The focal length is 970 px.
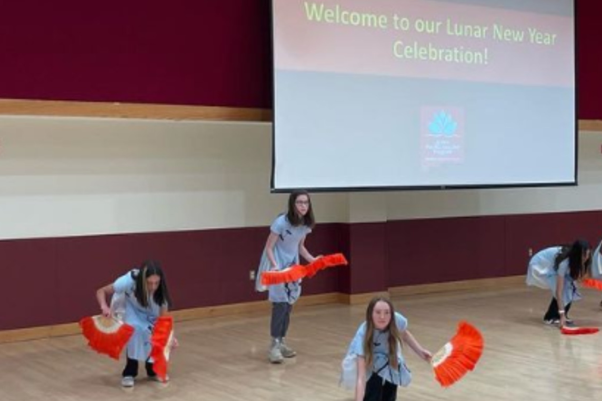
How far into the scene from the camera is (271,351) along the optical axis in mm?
8078

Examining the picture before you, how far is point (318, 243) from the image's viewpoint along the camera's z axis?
11.5m

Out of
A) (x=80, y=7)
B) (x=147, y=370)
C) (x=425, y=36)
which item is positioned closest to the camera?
(x=147, y=370)

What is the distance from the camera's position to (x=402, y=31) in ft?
35.2

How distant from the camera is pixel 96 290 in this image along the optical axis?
396 inches

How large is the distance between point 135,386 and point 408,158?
4.64 m

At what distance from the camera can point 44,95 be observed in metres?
8.86

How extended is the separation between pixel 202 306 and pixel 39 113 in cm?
293

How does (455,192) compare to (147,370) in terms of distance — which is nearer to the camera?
(147,370)

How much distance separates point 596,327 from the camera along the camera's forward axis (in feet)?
30.4

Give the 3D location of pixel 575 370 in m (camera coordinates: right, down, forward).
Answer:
(2.14, 1.32, 7.35)

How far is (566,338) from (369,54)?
372cm

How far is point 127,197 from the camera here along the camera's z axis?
10.2 m

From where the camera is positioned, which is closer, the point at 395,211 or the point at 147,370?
the point at 147,370

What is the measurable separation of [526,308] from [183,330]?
390cm

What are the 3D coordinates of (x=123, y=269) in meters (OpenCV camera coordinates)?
(-1.82, 0.71, 10.13)

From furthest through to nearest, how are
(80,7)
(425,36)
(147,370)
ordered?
(425,36) > (80,7) > (147,370)

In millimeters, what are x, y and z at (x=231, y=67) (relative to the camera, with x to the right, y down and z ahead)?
(-691, -1327, 9869)

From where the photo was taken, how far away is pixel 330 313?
10834 mm

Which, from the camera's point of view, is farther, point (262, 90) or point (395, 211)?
point (395, 211)

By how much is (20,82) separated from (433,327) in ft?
14.9

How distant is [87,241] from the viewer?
32.6 ft

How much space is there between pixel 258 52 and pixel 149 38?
3.89 feet
